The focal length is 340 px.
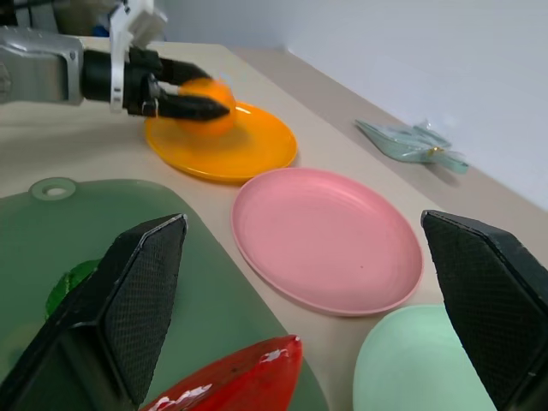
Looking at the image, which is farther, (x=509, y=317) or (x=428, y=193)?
(x=428, y=193)

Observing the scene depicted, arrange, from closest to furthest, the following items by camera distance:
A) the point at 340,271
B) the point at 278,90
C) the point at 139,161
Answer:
the point at 340,271
the point at 139,161
the point at 278,90

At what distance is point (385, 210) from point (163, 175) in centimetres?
25.1

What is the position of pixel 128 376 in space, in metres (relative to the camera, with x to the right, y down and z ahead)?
(-0.027, 0.033, 0.064)

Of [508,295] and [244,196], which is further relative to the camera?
[244,196]

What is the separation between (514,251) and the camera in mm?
69

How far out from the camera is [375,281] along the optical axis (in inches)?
12.21

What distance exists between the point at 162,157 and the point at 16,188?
0.135 meters

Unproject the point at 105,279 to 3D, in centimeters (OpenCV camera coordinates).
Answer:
(-3.0, 1.4, 6.2)

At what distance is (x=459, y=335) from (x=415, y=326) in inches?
8.27

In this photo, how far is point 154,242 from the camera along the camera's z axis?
0.251 ft

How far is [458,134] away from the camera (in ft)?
1.975

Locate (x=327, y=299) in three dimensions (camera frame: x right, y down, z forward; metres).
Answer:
(0.048, 0.079, 0.281)

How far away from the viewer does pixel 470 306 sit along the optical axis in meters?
0.078

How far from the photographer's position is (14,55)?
0.274 metres

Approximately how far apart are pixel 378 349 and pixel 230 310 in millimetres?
112

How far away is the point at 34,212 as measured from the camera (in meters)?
0.283

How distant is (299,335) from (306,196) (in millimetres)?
176

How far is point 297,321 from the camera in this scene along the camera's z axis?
263 millimetres

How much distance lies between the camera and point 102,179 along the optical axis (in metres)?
0.338

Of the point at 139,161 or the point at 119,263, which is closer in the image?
the point at 119,263

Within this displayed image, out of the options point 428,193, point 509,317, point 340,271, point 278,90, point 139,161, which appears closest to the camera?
point 509,317
